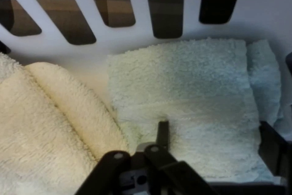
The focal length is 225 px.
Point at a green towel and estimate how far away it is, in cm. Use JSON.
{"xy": [186, 77], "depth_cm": 15.2}
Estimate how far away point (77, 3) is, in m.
0.132
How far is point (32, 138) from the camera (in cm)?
14.4
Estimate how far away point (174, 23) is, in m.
0.152
